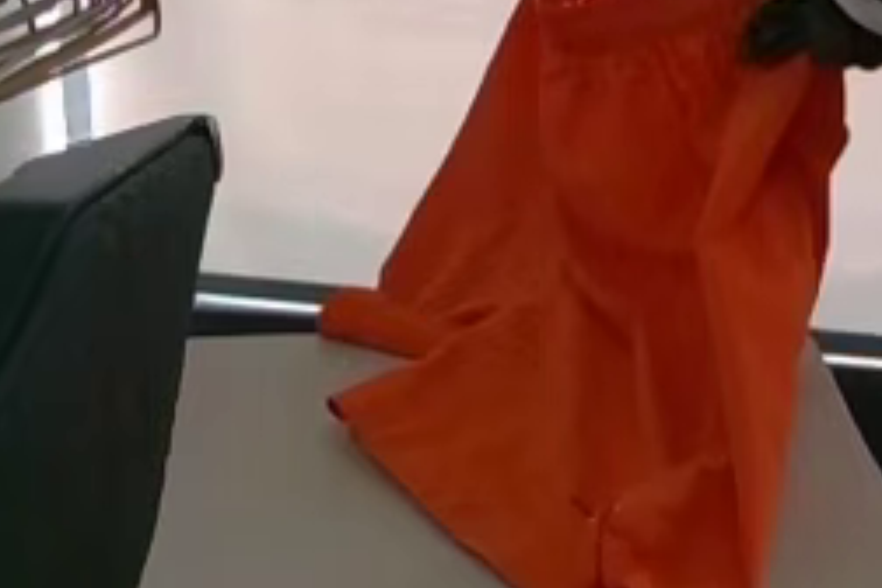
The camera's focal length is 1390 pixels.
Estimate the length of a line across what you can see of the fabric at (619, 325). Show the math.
Physical size ≈ 24.4 cm
Edges: (479, 554), (778, 68)
Size in the image = sqrt((778 - 479)^2 + (554 - 68)^2) = 571 px
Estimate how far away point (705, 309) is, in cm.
58.5
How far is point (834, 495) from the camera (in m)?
0.54
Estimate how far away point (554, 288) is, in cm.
69.0
